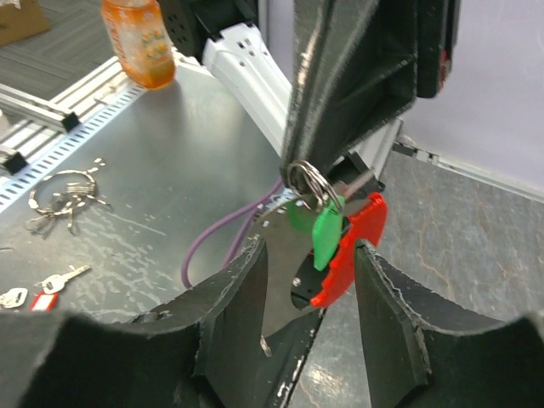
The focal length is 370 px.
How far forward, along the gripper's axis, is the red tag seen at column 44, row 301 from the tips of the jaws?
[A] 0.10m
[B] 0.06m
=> A
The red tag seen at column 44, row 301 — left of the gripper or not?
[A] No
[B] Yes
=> B
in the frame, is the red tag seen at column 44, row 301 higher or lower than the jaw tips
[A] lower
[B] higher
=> A
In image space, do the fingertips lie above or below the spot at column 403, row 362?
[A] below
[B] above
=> B
